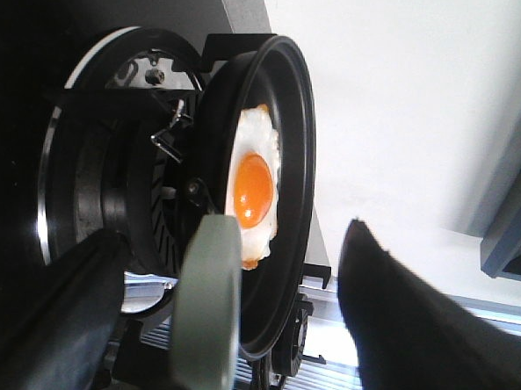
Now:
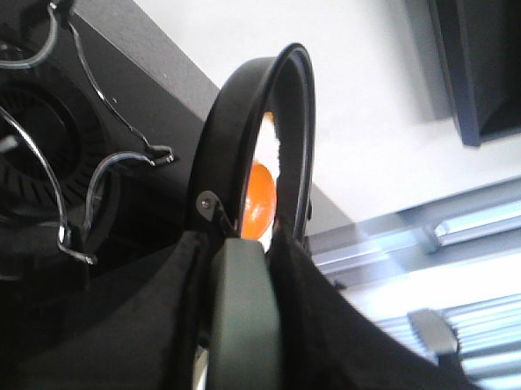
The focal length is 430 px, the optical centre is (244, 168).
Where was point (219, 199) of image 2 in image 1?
moved
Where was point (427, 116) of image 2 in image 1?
[460, 227]
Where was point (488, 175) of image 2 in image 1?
[476, 291]
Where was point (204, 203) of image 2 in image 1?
moved
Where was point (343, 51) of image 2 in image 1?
[428, 148]
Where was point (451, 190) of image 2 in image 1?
[436, 288]
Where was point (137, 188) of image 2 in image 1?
hidden
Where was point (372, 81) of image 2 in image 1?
[435, 181]
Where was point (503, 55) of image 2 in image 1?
out of view
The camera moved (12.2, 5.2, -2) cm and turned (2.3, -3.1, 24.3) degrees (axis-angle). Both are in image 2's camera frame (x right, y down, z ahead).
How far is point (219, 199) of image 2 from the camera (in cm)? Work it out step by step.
Match in image 1: it moved, so can't triangulate
Estimated depth ≈ 15.3 cm
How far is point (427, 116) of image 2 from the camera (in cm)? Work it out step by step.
Match in image 1: (460, 227)
Lens distortion: small
Corrected for the turn = (460, 227) rotated by (-2.3, 3.1, -24.3) degrees = (499, 144)
Shift in x = 499 - 427 = 72 px
Pixels from centre = 499 - 244 = 255 px
Depth = (focal length · move right - pixels from centre · move ahead) / shift = (430 · 12.2 - 255 · (-2)) / 72 = (5246 - (-510)) / 72 = 5756 / 72 = 79.9 cm
